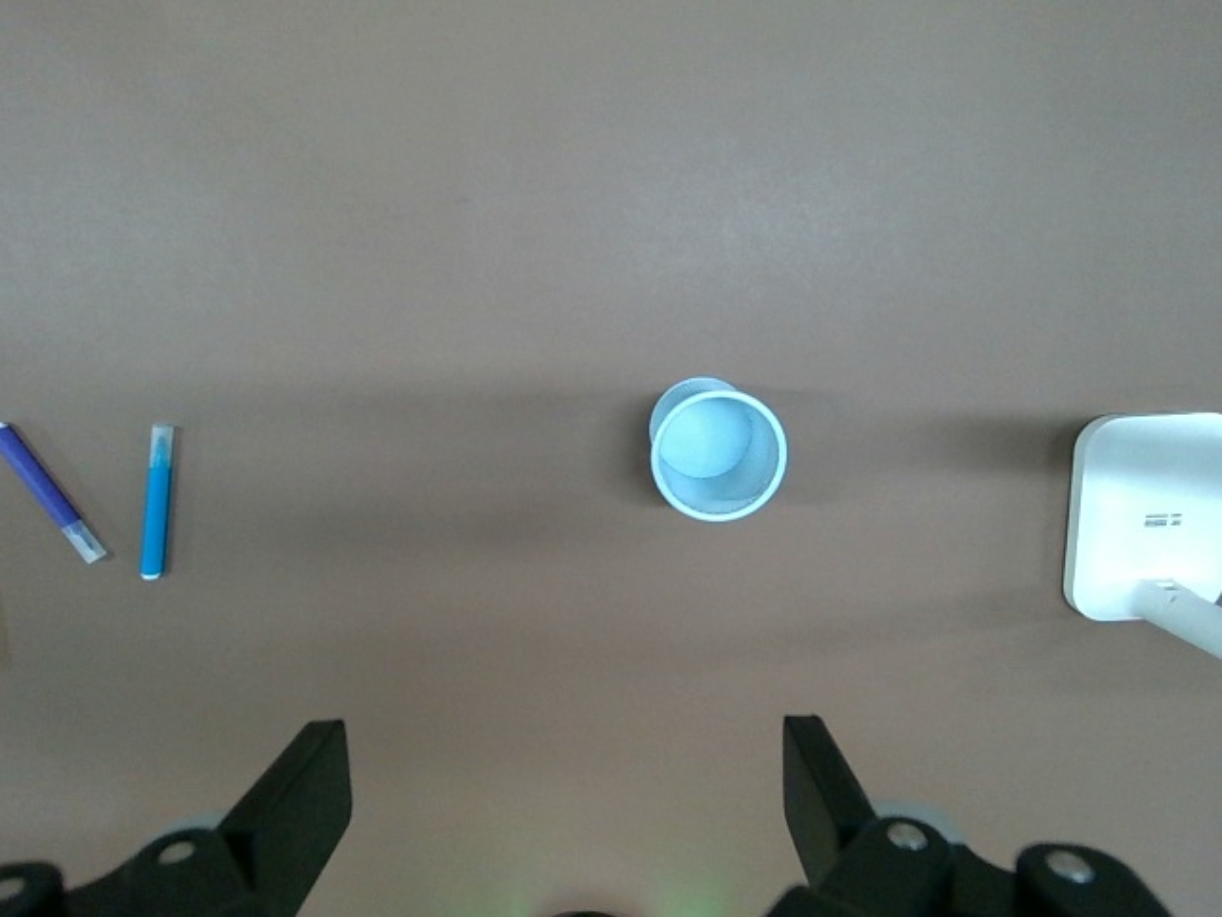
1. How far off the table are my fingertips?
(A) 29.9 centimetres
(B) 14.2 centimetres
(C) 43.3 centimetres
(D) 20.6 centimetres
(C)
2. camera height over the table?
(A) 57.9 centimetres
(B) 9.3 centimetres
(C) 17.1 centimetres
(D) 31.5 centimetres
(A)
